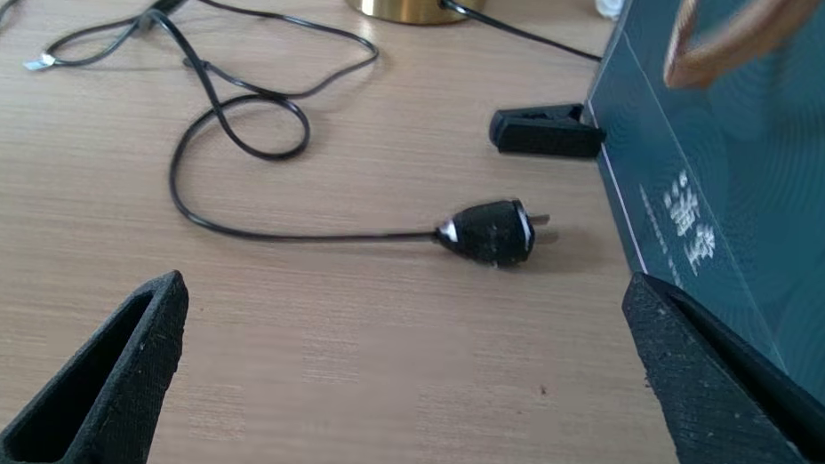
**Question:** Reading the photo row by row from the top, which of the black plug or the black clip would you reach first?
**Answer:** The black clip.

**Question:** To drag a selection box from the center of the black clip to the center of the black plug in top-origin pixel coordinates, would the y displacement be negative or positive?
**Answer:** Positive.

